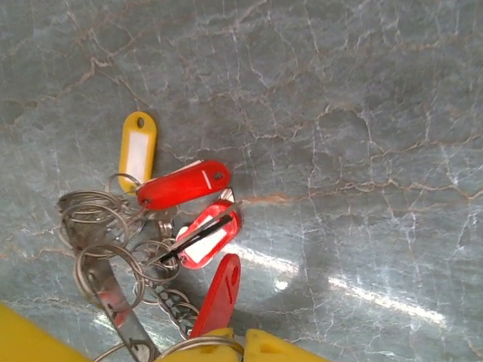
Does the red-tagged key at <207, 176> stretch wider than 3 cm? -> No.
Please estimate the real-world length of the red-tagged key at <207, 176>, taking its longest visible dimension. -> Approx. 5.2 cm.
What distance is the yellow-tagged key at <139, 130> from the camera at? -> Approx. 19.9 cm.
Tell me the distance between the yellow-tagged key at <139, 130> and the red-tagged key at <207, 176>. -> Approx. 5.2 cm.
